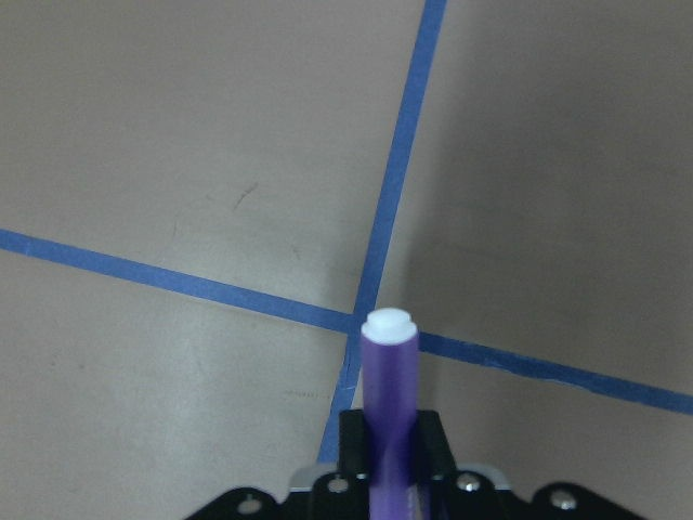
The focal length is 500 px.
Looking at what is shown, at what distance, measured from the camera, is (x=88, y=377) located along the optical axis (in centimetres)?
25.7

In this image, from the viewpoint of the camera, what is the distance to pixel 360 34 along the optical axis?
243 mm

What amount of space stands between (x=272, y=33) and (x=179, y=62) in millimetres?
48

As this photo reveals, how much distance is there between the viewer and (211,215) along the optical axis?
25.1cm

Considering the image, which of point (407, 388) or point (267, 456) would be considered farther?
point (267, 456)

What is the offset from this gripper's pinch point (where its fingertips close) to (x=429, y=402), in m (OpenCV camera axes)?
(0.028, 0.014, 0.095)

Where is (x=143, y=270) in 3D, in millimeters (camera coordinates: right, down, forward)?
(-104, 4, 253)

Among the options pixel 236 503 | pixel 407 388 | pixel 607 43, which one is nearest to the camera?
pixel 236 503

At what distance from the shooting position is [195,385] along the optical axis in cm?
25.6

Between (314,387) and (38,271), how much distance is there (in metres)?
0.152

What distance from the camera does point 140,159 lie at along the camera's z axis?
0.249 metres

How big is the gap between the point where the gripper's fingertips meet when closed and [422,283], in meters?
0.105

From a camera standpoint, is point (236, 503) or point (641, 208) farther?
point (641, 208)

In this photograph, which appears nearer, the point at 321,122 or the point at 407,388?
the point at 407,388

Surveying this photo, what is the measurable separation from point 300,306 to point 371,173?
75mm

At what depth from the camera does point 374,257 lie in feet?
0.822

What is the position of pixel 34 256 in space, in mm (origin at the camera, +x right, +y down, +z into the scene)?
(-159, -3, 253)

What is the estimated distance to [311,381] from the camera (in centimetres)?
25.6

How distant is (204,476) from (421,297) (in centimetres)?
14.5

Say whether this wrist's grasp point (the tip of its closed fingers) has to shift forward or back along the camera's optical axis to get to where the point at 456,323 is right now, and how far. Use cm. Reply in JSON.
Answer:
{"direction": "forward", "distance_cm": 9.2}

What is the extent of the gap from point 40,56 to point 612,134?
0.283 meters

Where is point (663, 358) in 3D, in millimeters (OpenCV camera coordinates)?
(158, 48, 252)

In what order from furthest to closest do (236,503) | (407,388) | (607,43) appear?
(607,43) > (407,388) > (236,503)

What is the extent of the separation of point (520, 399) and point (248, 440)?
0.140 meters

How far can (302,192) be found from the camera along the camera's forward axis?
24.9 centimetres

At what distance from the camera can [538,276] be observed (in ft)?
0.819

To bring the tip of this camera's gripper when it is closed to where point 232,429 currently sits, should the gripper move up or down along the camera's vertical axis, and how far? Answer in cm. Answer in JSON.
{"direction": "down", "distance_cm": 2.8}
